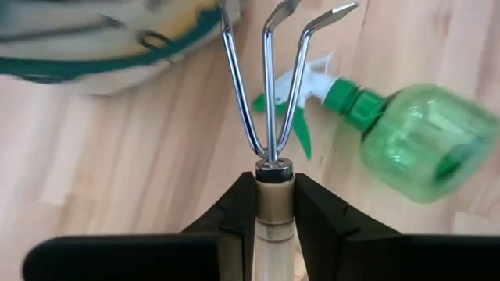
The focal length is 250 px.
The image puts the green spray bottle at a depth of 188 mm.
